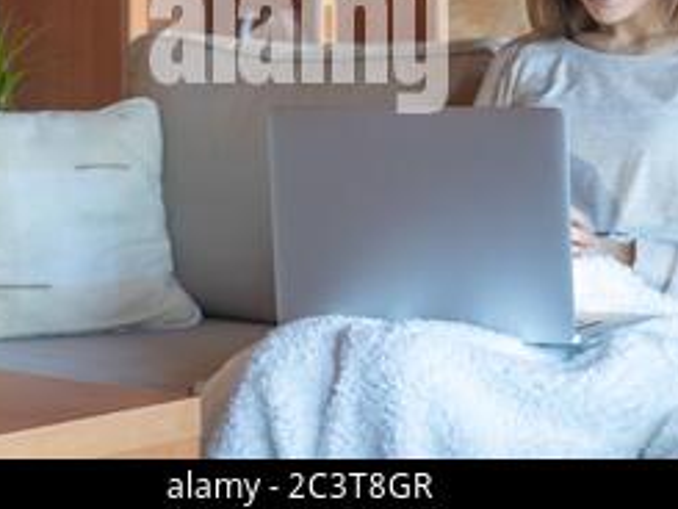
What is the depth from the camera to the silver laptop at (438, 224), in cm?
180.7
